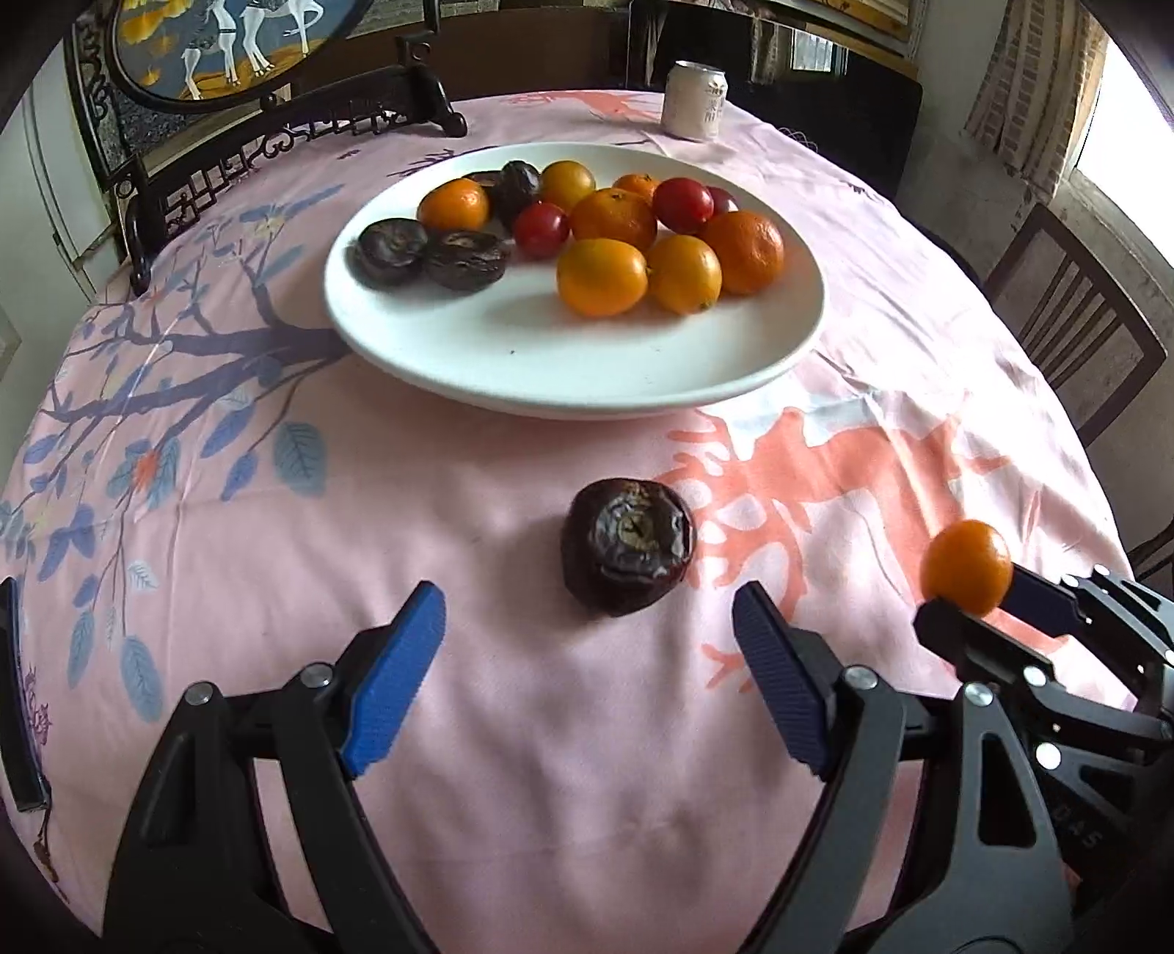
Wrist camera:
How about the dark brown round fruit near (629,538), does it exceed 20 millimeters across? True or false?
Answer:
True
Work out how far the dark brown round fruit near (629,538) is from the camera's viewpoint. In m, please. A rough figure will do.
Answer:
Roughly 0.13 meters
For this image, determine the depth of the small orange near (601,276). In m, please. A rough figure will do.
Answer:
Roughly 0.18 meters
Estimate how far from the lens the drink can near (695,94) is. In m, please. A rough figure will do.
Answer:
Roughly 0.34 meters
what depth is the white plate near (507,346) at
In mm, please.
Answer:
Roughly 189 millimeters
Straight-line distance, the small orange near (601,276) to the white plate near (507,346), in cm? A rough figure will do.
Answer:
Roughly 5 centimeters
